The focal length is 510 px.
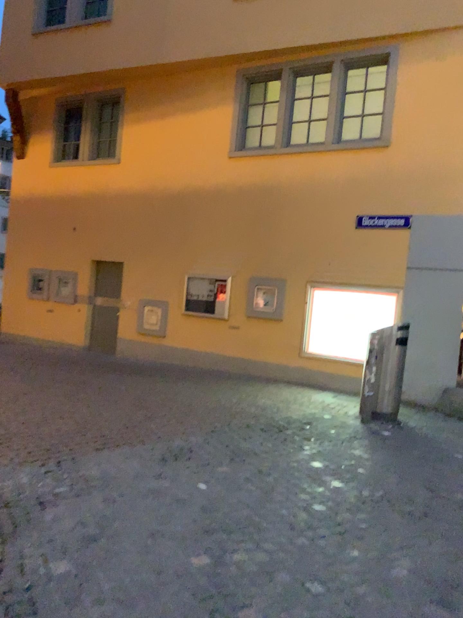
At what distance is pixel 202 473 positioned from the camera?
387 centimetres

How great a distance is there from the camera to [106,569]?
243 centimetres

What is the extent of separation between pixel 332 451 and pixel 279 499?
4.57ft

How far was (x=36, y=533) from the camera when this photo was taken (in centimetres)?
272

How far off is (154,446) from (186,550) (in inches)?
70.2

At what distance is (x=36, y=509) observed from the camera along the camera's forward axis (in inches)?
119

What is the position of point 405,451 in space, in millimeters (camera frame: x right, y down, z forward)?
(1693, 1445, 4977)

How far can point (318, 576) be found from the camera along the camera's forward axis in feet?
8.30

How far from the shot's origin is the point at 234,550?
2.70 meters

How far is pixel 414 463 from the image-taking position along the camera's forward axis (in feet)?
15.1

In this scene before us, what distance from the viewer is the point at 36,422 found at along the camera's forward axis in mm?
4773

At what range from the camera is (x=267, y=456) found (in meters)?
4.41

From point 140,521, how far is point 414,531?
1684 millimetres

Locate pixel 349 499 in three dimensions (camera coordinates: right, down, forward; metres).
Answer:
(0.83, 1.38, 3.59)

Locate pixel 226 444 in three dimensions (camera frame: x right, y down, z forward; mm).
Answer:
(-36, 1283, 4645)
